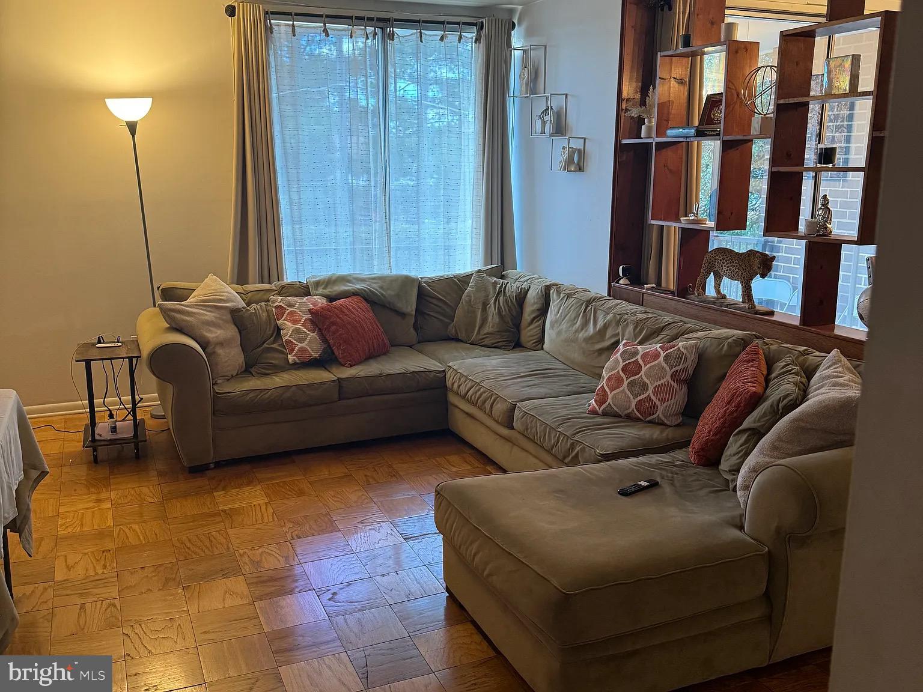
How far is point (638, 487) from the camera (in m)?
2.545
